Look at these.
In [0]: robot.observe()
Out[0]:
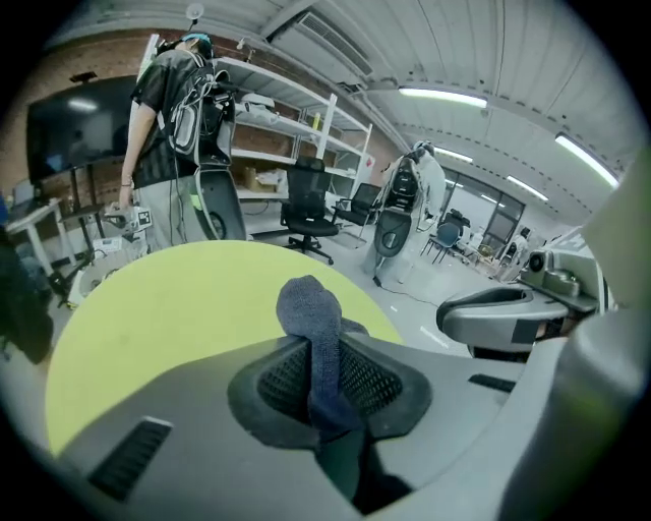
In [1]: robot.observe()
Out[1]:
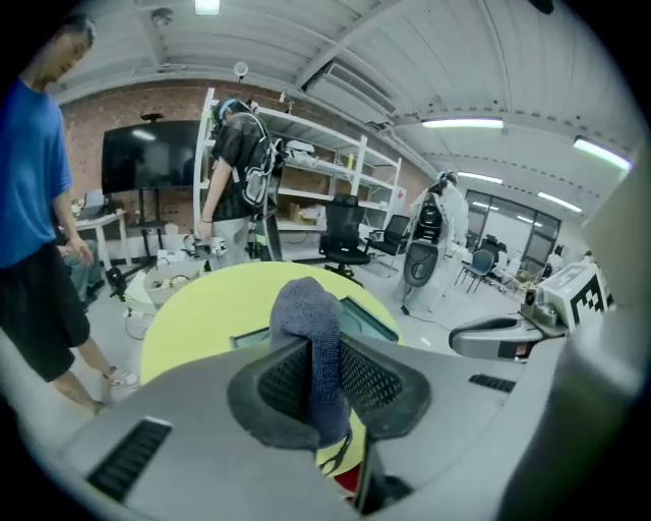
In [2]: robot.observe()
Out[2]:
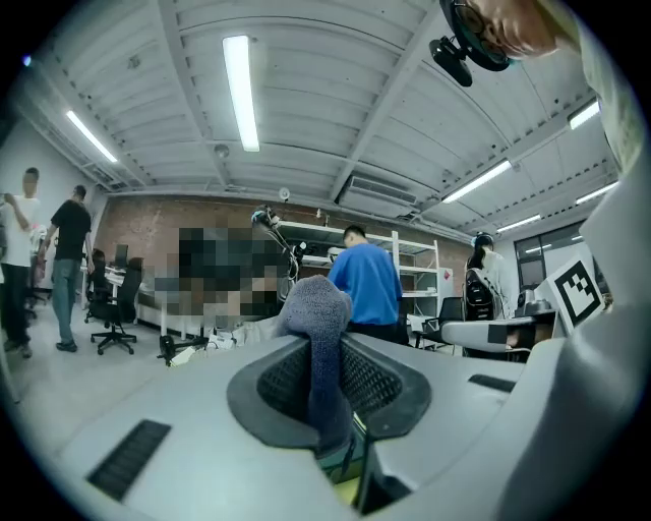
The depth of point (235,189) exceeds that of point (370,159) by 1.4 feet.
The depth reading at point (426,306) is 9.0 feet.
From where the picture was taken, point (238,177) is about 8.5 feet away.
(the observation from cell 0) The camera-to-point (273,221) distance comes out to 7.0 feet.
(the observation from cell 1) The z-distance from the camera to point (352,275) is 7.5 feet.
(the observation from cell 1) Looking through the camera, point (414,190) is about 14.3 feet away.
